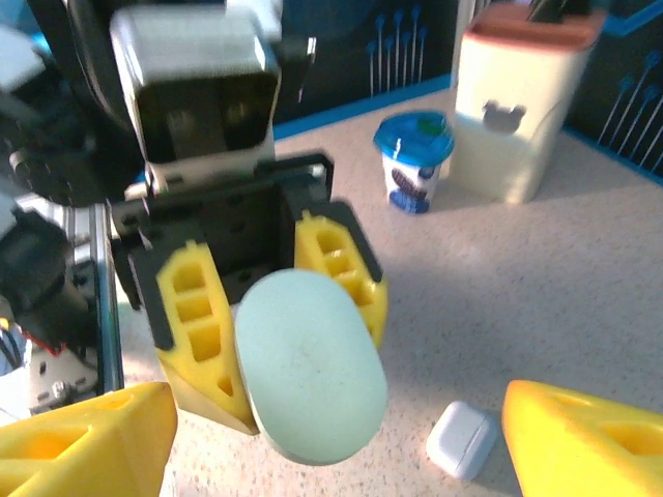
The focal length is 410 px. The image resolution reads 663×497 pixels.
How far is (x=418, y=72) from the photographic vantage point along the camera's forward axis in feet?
2.688

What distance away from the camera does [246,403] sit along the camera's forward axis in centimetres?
12.3

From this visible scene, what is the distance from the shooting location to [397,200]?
544mm

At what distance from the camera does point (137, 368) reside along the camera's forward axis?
0.420 metres

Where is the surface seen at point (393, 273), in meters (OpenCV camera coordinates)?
(0.071, 0.025, 0.478)

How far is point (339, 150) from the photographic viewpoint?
667 millimetres

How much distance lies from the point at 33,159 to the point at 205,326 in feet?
0.553

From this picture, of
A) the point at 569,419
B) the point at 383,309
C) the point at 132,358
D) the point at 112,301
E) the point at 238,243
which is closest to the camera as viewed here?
the point at 569,419

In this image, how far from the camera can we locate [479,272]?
46.8 cm

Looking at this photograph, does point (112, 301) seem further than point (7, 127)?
Yes

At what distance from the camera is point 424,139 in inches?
19.17

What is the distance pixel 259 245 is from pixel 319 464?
4.00 inches

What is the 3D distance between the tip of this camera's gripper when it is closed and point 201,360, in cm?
5.8

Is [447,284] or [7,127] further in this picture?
[447,284]

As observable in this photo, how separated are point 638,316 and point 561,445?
43.6 centimetres

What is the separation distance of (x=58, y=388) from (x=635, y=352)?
0.561 m

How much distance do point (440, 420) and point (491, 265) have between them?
207 millimetres

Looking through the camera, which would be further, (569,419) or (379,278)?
(379,278)

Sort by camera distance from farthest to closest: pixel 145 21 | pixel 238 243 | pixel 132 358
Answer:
1. pixel 132 358
2. pixel 238 243
3. pixel 145 21

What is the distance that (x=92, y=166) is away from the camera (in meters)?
0.230

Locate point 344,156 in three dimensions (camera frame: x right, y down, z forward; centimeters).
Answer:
(1.8, -15.4, 65.4)

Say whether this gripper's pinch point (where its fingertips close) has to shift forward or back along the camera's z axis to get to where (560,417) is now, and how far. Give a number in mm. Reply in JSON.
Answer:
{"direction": "back", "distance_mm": 21}

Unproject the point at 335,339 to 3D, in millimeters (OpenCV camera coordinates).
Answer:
(1, 26, 121)

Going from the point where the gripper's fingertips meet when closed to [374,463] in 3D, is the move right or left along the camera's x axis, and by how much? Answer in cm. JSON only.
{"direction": "right", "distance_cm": 3.3}

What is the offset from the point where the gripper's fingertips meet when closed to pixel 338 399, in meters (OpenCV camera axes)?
(0.000, 0.006, 0.019)

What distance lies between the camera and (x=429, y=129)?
0.497 meters

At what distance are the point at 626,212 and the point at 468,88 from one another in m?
0.261
